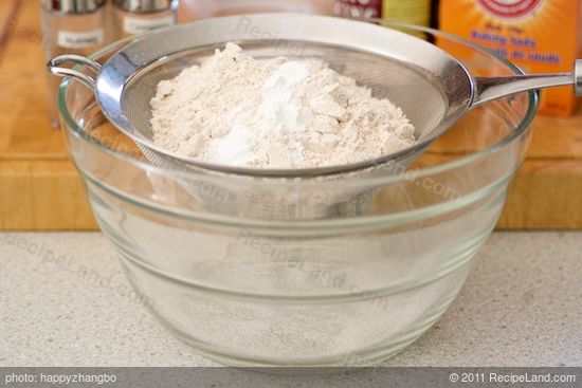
> How much is the width of the glass mixing bowl?
Approx. 20.3 cm
> The flour mound in sieve is how far from the camera?
Approx. 85.8 cm
> What's the camera's distance to the clear glass bowl rim at (345, 184)?
Approx. 77.4 cm
> Compute the real length of the clear glass bowl rim at (345, 184).
Approx. 24.0 cm
> what is distance of the glass mixing bowl to the camera
Approx. 82.4 cm
